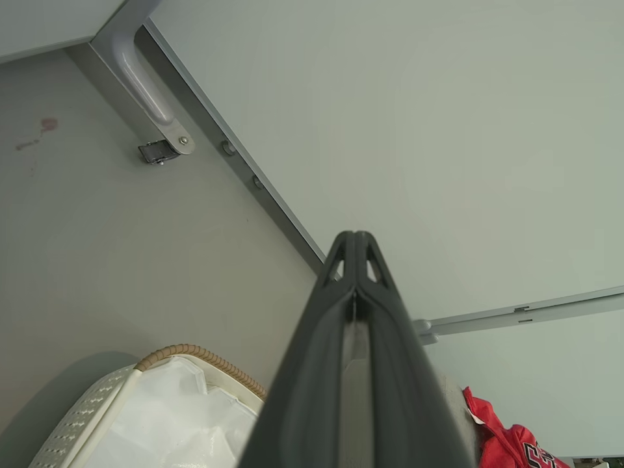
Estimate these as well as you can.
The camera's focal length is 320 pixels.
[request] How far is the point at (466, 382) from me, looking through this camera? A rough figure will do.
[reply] ~1.01 m
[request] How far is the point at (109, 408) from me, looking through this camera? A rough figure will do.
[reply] ~0.30 m
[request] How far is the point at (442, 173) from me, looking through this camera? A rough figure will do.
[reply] ~0.59 m
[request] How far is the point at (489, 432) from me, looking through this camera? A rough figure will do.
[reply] ~0.55 m
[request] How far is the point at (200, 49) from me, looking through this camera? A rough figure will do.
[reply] ~0.57 m
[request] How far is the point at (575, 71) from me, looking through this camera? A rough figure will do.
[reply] ~0.42 m
